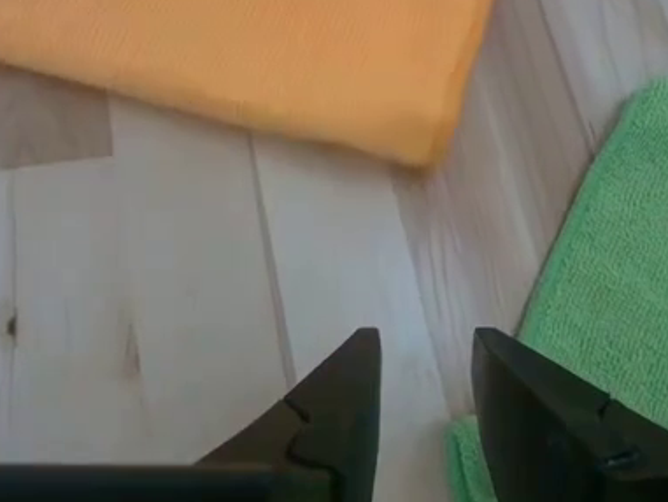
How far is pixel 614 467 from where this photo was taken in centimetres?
5.6

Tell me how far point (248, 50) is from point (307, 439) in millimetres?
158

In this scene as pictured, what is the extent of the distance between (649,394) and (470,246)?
0.239 feet

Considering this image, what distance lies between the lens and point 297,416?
0.07 m

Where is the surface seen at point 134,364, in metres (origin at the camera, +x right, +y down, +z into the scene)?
(-0.057, 0.032, 0.166)

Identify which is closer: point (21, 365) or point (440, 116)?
point (21, 365)

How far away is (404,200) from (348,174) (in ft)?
0.07

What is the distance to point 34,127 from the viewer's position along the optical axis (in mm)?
184

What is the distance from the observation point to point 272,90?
18.8 cm

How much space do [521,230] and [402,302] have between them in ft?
0.16

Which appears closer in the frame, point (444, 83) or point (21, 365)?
point (21, 365)

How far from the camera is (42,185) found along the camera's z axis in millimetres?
179

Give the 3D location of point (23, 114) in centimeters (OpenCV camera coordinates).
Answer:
(-9.8, -4.3, 18.5)

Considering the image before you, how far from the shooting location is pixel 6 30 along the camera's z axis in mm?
186

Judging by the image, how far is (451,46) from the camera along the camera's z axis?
0.20 m

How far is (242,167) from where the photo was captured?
18.6cm

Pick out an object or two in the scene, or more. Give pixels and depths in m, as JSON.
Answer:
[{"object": "orange towel", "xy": [195, 20], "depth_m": 0.193}]
